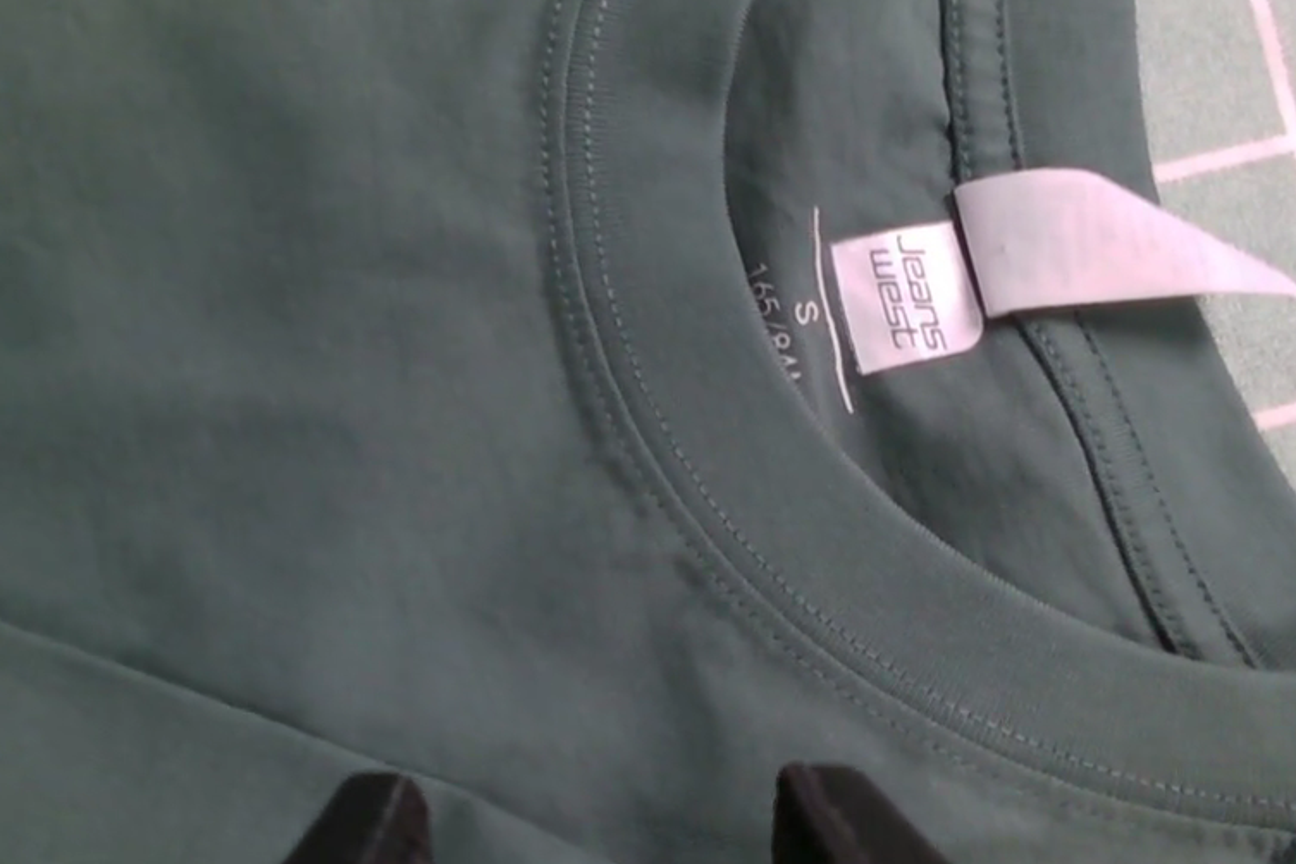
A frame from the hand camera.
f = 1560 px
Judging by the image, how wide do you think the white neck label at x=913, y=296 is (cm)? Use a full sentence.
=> In reality, the white neck label at x=913, y=296 is 2.0 cm wide.
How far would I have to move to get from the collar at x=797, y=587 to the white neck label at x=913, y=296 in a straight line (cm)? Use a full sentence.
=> The Euclidean distance from the collar at x=797, y=587 to the white neck label at x=913, y=296 measures 4.7 cm.
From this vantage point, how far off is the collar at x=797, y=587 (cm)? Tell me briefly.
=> The collar at x=797, y=587 is at a depth of 22.5 cm.
